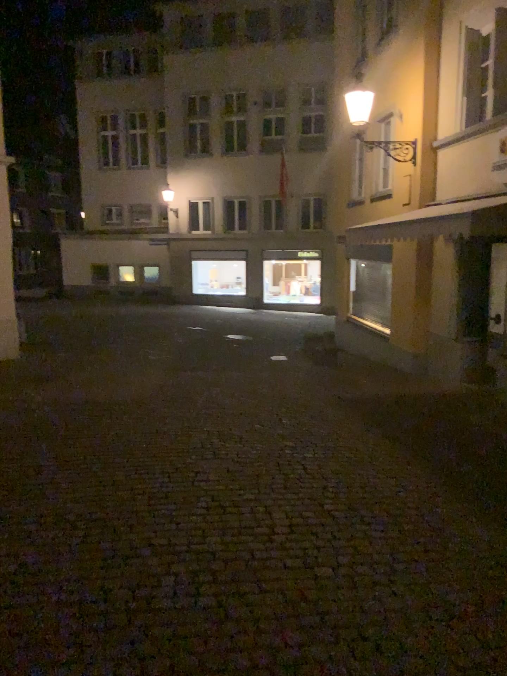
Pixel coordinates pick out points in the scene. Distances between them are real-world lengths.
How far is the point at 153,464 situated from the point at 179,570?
5.57 feet

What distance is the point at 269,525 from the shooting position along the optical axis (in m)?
3.49

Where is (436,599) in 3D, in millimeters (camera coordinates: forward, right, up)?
(2730, 892, -1308)

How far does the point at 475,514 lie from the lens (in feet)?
12.4

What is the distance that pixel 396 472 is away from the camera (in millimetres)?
4578

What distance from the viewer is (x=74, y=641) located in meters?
2.33

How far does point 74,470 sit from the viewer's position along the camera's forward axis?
4.37 m

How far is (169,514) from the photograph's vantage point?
3.59 m

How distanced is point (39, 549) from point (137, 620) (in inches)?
35.9

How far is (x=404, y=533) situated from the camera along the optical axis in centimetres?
344

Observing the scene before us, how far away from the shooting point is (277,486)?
418cm

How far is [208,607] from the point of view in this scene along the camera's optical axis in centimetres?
258

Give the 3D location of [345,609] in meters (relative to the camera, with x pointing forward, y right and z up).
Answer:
(2.61, 0.43, -1.30)

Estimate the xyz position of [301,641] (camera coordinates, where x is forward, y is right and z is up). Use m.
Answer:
(2.37, 0.21, -1.31)
